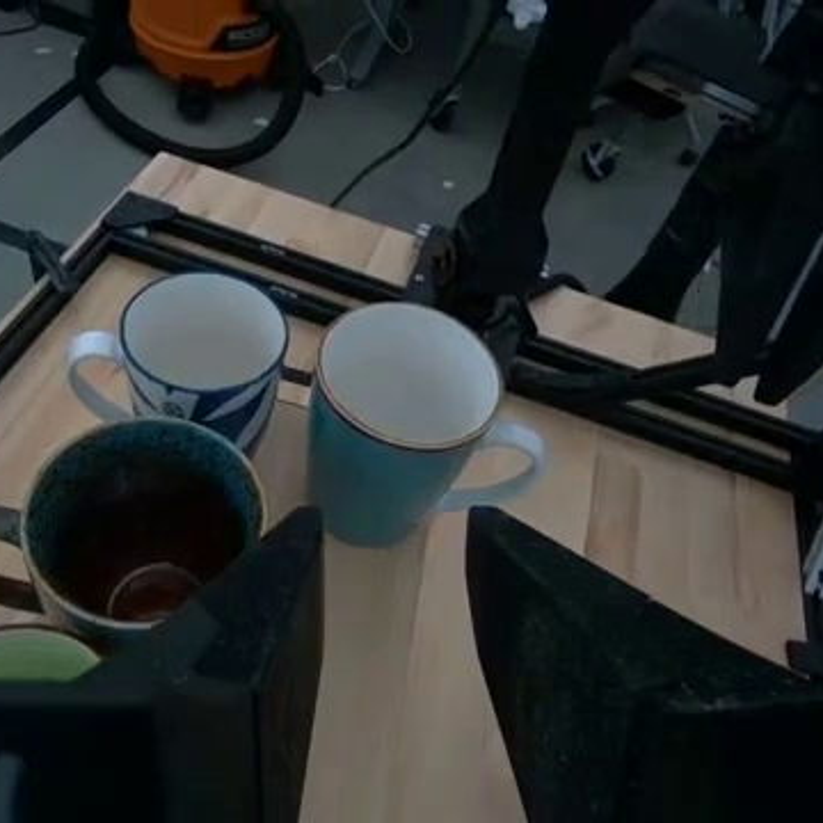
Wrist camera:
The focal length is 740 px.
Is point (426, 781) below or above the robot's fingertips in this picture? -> Below.
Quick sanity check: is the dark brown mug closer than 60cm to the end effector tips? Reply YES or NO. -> YES.
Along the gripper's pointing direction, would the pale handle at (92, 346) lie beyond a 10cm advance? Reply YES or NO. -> YES.
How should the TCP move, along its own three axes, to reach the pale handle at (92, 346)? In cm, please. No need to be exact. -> Left: 14cm, down: 4cm and forward: 27cm.
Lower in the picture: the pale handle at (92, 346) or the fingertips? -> The fingertips.
